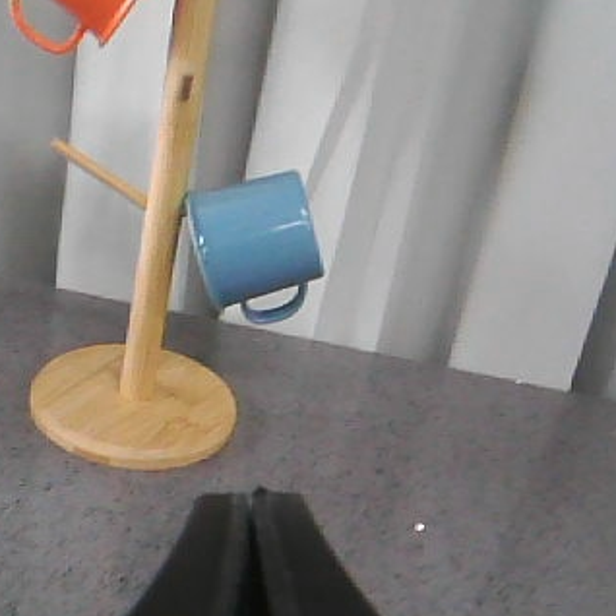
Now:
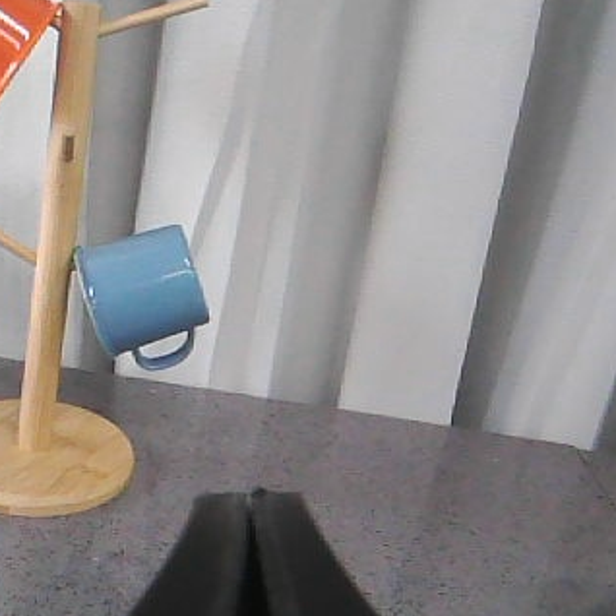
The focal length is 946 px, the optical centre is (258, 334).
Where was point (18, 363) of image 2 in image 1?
[123, 305]
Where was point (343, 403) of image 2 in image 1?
[455, 362]
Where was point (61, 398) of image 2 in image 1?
[165, 345]
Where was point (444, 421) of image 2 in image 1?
[564, 386]
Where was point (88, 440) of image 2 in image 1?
[190, 392]
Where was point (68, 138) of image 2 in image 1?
[187, 77]
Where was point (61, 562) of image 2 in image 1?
[160, 520]
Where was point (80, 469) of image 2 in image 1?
[181, 422]
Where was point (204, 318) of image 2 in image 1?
[317, 273]
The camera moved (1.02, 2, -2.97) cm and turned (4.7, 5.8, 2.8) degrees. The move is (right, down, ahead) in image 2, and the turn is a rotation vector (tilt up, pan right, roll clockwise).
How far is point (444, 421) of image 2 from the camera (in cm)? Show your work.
Same point in image 1: (564, 386)
Lens distortion: small
With the camera's turn undone = (564, 386) rotated by (-4.7, -5.8, -2.8) degrees = (467, 449)
Disparity in y = 449 − 421 = 28 px
Pixels from centre = 449 − 334 = 115 px
Depth = (focal length × move down − pixels from centre × move ahead) ÷ disparity = (946 × 2 − 115 × (-2.97)) ÷ 28 = (1892 − (-341.55)) ÷ 28 = 2233.55 ÷ 28 = 79.8 cm
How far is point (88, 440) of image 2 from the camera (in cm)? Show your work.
Same point in image 1: (190, 392)
Lens distortion: small
With the camera's turn undone = (190, 392) rotated by (-4.7, -5.8, -2.8) degrees = (97, 477)
Disparity in y = 477 − 440 = 37 px
Pixels from centre = 477 − 334 = 143 px
Depth = (focal length × move down − pixels from centre × move ahead) ÷ disparity = (946 × 2 − 143 × (-2.97)) ÷ 37 = (1892 − (-424.71)) ÷ 37 = 2316.71 ÷ 37 = 62.6 cm
